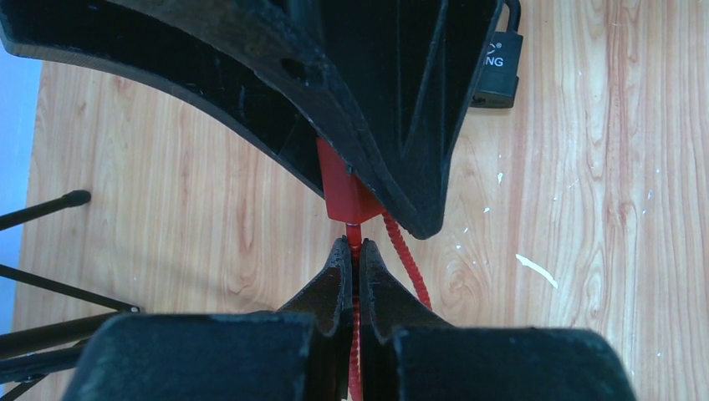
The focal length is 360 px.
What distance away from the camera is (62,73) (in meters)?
0.454

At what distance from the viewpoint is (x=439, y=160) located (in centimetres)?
11.4

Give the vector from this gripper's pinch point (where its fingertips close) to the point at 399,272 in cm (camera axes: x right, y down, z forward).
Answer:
(3.2, 3.8, 14.1)

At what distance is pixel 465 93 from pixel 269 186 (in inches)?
10.08

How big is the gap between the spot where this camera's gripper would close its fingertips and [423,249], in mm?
145

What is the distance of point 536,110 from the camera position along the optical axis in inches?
10.40

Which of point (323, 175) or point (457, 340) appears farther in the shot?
point (323, 175)

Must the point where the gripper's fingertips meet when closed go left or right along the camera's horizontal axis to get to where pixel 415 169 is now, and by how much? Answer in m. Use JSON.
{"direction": "right", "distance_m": 0.017}

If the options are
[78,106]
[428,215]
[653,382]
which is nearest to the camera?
[428,215]

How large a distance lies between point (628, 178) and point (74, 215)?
1.816ft

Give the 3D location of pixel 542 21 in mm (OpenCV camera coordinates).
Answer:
(135, -137, 267)

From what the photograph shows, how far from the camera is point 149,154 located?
1.286ft

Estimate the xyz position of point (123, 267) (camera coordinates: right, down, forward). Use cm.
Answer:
(-26.1, 7.0, 39.3)

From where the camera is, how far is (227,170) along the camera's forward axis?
1.164ft

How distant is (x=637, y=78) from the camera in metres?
0.244

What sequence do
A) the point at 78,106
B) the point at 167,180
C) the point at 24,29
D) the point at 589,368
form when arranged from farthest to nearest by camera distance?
1. the point at 78,106
2. the point at 167,180
3. the point at 24,29
4. the point at 589,368

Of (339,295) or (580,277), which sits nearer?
(339,295)

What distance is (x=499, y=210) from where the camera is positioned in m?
0.268

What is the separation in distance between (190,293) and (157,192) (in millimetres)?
115

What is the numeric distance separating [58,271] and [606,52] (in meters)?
0.595

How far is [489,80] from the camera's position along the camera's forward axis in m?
0.250

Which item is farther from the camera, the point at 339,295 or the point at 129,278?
the point at 129,278

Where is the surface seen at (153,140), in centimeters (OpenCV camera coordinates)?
(-22.6, -6.9, 39.2)

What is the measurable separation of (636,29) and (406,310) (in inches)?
11.19

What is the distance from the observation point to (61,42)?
7.8 cm

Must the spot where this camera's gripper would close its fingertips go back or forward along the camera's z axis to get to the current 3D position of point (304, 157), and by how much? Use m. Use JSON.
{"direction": "back", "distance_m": 0.022}

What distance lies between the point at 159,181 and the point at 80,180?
0.127 metres
